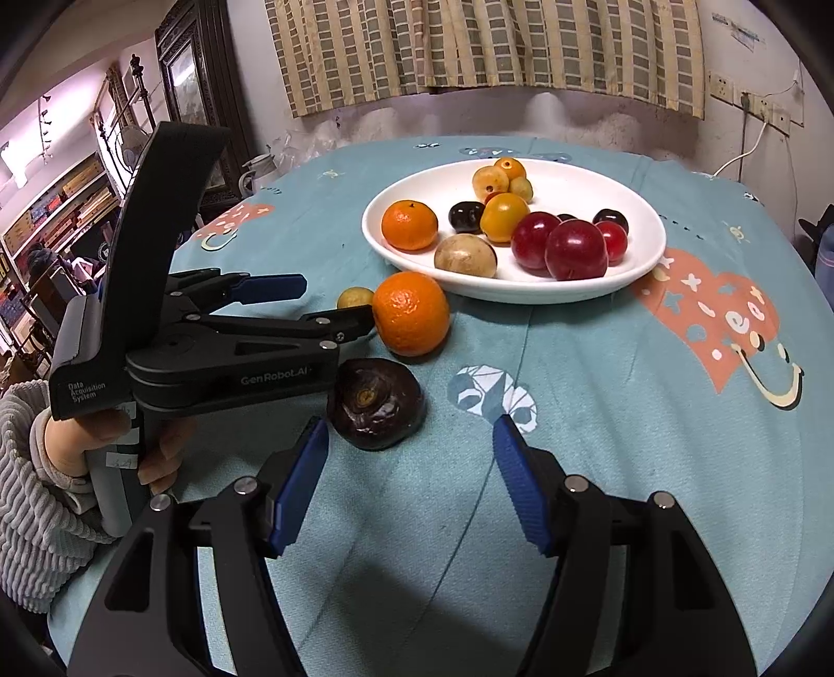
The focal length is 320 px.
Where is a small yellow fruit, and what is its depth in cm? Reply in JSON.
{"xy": [354, 297], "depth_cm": 19.7}
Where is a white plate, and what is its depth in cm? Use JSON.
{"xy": [563, 189], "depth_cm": 28.5}
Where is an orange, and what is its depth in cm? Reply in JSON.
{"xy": [409, 304], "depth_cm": 15.7}
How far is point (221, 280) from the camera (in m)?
0.172
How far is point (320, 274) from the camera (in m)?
0.263
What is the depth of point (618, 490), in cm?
10.5
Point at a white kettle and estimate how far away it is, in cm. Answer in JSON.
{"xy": [261, 175], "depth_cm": 87.0}
